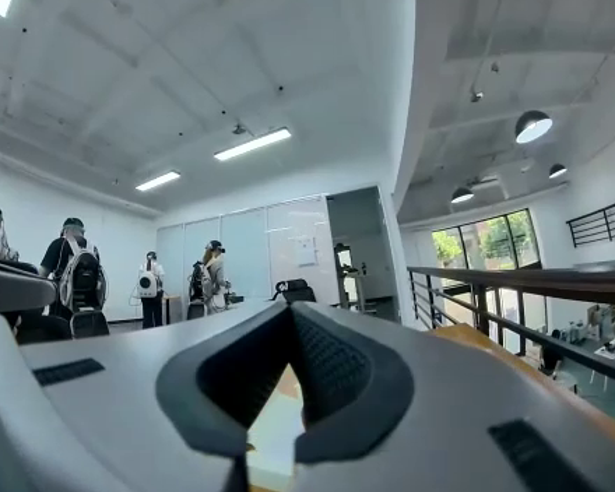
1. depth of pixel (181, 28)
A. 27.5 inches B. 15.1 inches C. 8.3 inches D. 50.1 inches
D. 50.1 inches
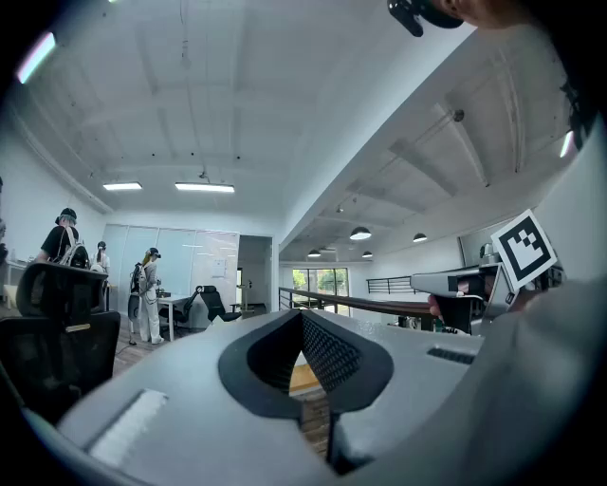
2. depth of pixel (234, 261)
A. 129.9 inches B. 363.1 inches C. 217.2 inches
A. 129.9 inches
